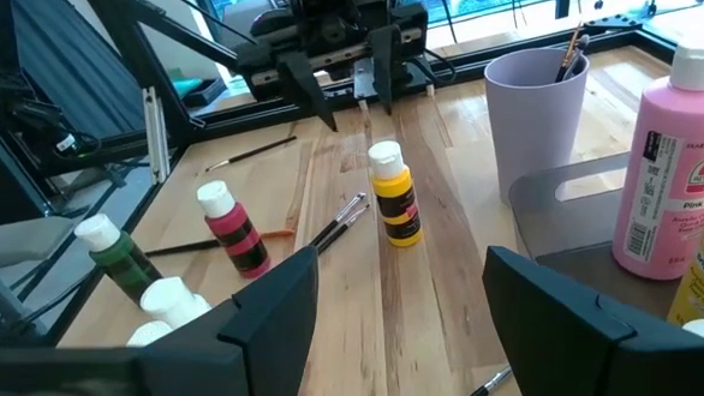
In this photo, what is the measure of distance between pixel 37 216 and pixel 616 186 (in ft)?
9.44

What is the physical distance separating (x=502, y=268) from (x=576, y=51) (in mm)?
273

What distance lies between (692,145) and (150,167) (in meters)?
0.62

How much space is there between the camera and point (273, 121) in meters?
0.64

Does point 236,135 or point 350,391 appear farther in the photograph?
point 236,135

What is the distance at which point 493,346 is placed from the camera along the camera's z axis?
0.871 ft

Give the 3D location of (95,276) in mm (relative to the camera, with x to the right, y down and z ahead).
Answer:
(-282, 87, 441)

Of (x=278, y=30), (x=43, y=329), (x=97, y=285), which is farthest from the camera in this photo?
(x=97, y=285)

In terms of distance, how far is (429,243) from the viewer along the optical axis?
0.35 meters

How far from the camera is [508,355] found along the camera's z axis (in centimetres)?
8.9

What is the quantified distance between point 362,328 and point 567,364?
0.25m

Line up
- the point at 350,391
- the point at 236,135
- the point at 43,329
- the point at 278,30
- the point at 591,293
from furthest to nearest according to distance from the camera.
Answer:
1. the point at 236,135
2. the point at 43,329
3. the point at 278,30
4. the point at 350,391
5. the point at 591,293

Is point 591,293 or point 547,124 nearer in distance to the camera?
point 591,293

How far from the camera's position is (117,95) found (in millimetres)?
2768

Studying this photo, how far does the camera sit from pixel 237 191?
510 millimetres

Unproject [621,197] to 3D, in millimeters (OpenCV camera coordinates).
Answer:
(200, 0, 278)

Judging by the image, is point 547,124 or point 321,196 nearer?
point 547,124

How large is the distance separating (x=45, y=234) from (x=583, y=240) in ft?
2.66

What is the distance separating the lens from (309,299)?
0.299ft

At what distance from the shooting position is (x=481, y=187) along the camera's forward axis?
1.295ft

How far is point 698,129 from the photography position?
0.19 metres

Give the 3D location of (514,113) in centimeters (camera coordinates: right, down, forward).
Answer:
(12.4, -6.4, 28.9)

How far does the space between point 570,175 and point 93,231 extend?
379 millimetres
